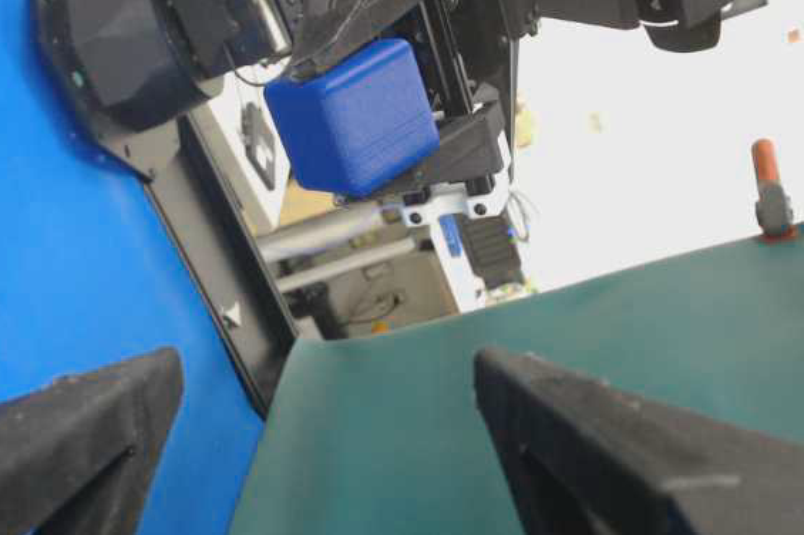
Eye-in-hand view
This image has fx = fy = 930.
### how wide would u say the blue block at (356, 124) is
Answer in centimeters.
about 5 cm

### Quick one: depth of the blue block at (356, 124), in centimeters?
about 29 cm

